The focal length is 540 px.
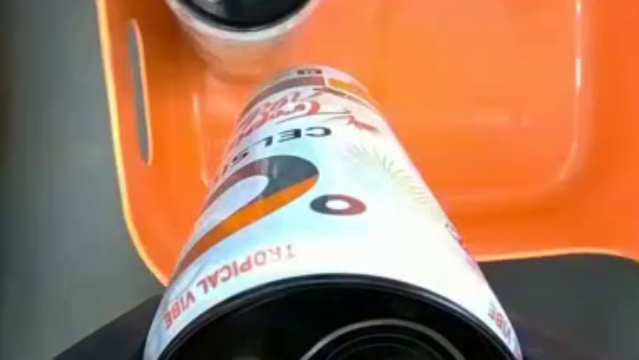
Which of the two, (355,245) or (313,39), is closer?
(355,245)

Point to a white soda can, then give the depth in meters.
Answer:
[310, 211], 0.083 meters

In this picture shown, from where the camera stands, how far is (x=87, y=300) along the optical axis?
1.041ft

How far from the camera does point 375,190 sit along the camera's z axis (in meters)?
0.093

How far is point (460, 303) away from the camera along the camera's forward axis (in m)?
0.073

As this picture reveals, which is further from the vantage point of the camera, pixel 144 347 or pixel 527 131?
pixel 527 131

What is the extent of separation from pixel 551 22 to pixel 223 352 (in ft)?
1.079

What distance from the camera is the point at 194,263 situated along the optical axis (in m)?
0.083

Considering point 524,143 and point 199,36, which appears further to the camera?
point 524,143

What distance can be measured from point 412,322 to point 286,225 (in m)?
0.023

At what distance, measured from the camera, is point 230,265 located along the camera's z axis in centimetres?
7.6

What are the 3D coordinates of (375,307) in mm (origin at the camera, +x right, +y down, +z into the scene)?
(7, 17, 73)

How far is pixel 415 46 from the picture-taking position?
1.084 ft

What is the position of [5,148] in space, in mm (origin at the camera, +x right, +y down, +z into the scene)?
(-183, -19, 302)

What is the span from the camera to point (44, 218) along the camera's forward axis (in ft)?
1.014

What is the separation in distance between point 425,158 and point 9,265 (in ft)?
0.854

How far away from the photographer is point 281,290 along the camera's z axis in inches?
2.75

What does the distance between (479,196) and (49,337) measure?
279 millimetres
